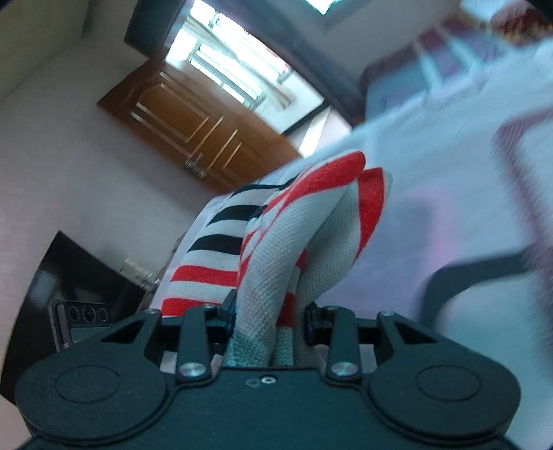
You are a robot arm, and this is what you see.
camera distance: pixel (300, 107) less than pixel (81, 164)? (yes/no)
=> no
Pixel (115, 135): more than 0.81 m from the lens or not? (yes/no)
=> yes
Find the depth of pixel (468, 284). In metres, please.
=> 0.14 m
please estimate depth for pixel (188, 128)
In metres, please.
=> 1.89 m
At what distance from the camera does pixel (150, 198) appear? In metres, please.
=> 1.77 m
